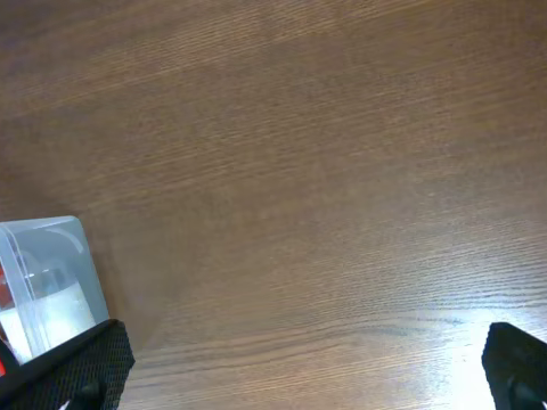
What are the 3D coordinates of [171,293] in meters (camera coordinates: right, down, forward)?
(-0.094, 0.083, 0.354)

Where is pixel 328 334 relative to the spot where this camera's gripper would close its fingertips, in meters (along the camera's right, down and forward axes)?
(0.044, 0.085, 0.243)

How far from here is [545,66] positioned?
0.285 m

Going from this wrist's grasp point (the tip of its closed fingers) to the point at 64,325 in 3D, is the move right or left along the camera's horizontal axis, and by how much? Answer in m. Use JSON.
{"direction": "left", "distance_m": 0.163}

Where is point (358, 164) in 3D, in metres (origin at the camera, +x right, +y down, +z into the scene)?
(0.074, -0.035, 0.316)

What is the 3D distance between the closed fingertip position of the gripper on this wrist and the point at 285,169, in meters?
0.240

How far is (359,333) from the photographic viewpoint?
0.333m

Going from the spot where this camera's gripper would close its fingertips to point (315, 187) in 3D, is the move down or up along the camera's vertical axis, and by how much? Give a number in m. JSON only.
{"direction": "up", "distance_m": 0.050}

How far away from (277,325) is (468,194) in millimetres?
207

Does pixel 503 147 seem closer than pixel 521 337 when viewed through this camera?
No

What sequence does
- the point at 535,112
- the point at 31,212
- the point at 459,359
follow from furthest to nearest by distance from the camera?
the point at 31,212, the point at 459,359, the point at 535,112

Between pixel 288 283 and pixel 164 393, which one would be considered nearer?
pixel 288 283

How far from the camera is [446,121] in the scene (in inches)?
11.87

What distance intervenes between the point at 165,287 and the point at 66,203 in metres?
0.121

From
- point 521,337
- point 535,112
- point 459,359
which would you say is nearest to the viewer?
point 521,337

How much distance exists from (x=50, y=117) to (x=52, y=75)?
37mm

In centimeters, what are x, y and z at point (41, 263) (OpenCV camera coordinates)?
(-16.7, 4.2, 28.0)

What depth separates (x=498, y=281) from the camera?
1.019ft

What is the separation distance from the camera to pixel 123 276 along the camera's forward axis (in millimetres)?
359

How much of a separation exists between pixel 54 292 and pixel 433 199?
0.309 metres

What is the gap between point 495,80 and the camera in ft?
0.958

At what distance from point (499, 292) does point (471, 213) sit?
7.6 cm

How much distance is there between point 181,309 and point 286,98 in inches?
8.51

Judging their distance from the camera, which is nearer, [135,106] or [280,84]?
[280,84]

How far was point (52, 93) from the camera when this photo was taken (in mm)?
348

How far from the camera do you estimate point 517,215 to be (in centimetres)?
30.2

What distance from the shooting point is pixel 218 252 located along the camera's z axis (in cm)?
34.3
